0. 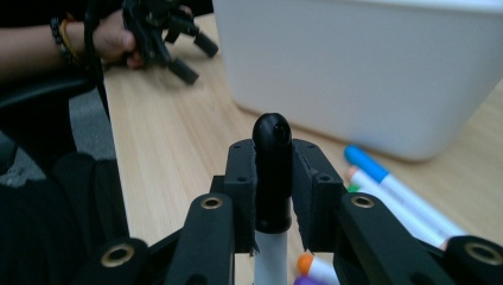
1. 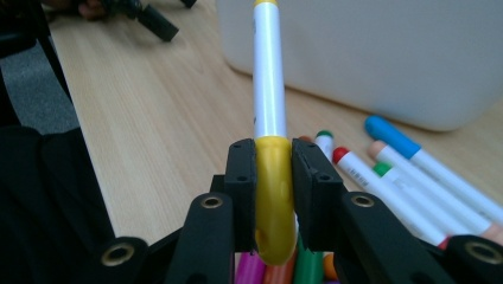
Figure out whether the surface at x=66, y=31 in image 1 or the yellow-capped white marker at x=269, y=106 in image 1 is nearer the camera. The yellow-capped white marker at x=269, y=106 in image 1 is in front.
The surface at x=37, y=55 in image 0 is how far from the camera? Approximately 37 cm.
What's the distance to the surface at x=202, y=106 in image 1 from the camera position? It's 24 cm away.
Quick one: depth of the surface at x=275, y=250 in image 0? Estimated at 11 cm.
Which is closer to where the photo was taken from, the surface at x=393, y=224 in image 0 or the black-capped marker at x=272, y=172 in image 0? The surface at x=393, y=224 in image 0 sits closer.
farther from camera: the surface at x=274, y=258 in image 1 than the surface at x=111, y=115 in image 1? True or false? False.
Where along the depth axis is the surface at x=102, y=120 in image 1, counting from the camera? I'd estimate 23 cm.
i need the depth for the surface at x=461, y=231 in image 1 It's 17 cm away.
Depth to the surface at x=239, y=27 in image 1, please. The camera is 22 cm from the surface at x=239, y=27 in image 1.
